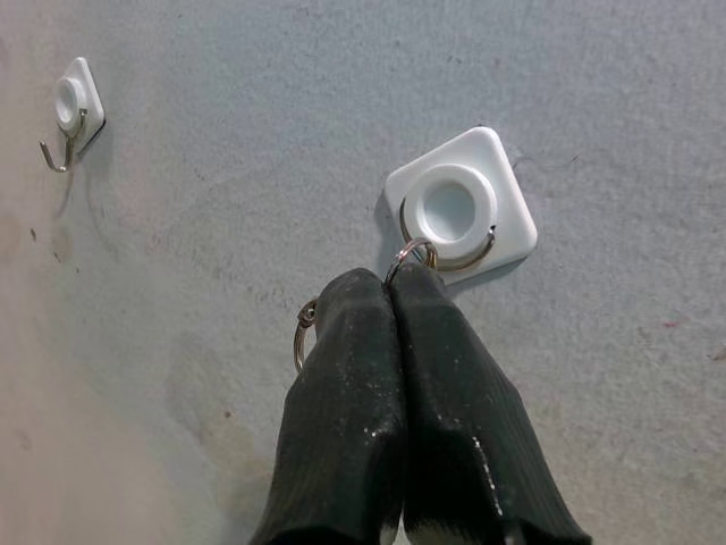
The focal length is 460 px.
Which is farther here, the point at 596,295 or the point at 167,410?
the point at 167,410

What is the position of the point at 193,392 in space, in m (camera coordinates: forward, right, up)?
(0.223, -0.082, -0.061)

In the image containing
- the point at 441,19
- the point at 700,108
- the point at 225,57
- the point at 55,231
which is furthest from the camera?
the point at 55,231

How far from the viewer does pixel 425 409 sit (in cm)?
6.0

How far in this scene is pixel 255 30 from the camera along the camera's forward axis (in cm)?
17.5

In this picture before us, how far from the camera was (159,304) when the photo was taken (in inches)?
9.18

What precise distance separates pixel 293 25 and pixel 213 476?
201mm

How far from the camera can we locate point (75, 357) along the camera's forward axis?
0.961ft

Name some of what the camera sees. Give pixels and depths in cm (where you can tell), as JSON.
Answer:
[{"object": "white hook", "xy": [459, 207], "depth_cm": 13.0}, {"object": "key ring", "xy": [303, 326]}]

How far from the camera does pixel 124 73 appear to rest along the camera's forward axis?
0.746 feet

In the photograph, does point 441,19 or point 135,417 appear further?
point 135,417

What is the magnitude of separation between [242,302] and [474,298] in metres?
0.103

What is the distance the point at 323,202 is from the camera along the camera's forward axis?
16.6cm

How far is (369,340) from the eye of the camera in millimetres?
67

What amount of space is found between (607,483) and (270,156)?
15.3 centimetres

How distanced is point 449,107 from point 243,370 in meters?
0.137

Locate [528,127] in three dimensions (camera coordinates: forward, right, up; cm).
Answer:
(12.4, 4.4, 3.7)

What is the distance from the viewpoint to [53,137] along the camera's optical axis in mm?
277
